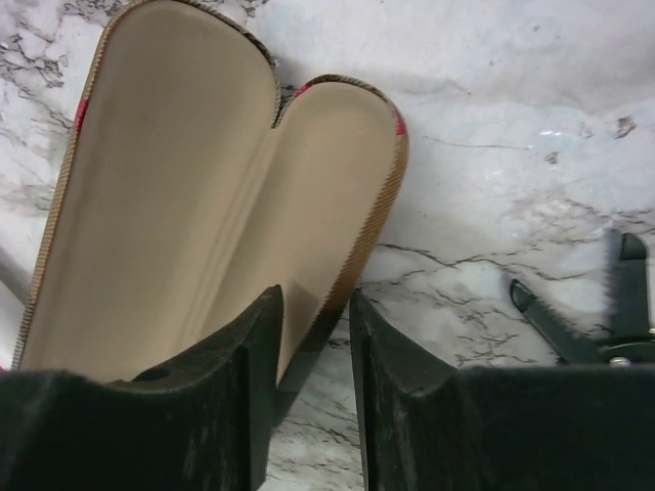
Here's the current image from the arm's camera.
Question: The point at (237, 373) further away than the point at (136, 296)?
A) No B) Yes
Answer: A)

Question: Straight-line distance, the point at (375, 61) to the point at (136, 296)?
A) 13.0 cm B) 35.1 cm C) 21.4 cm D) 7.9 cm
Answer: A)

Question: From this vantage point, how far off is the point at (375, 61)?
A) 38.8 cm B) 15.1 cm C) 24.2 cm
Answer: B)

Question: How far from the camera would you say the point at (141, 159) is?
A) 9.8 cm B) 13.9 cm C) 19.8 cm D) 28.1 cm
Answer: B)

Question: Not the pixel distance, the real one: how far is the point at (315, 192) from the point at (629, 330)?
A) 12.8 cm B) 7.9 cm
Answer: A)

Question: Tell me: the point at (426, 409) or the point at (315, 192), which is nearer the camera?
A) the point at (315, 192) B) the point at (426, 409)
Answer: B)

